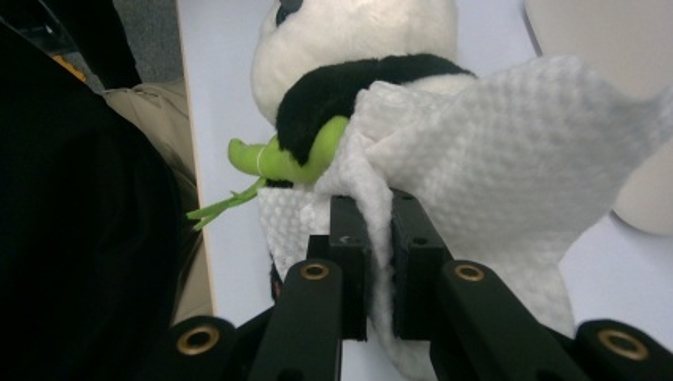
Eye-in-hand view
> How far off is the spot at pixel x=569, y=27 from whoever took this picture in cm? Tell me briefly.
The spot at pixel x=569, y=27 sits about 29.8 centimeters away.
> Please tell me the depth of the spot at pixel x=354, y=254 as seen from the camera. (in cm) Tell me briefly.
It's 7.7 centimeters away.
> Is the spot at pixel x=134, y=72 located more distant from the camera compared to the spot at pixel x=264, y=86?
Yes
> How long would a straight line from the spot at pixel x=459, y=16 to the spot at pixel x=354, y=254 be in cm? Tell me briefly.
approx 32.3 centimeters
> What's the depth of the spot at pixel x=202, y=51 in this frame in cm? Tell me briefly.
The depth is 31.1 centimeters.
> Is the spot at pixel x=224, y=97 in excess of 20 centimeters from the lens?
Yes
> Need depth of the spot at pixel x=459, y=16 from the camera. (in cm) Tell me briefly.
Roughly 32.2 centimeters.
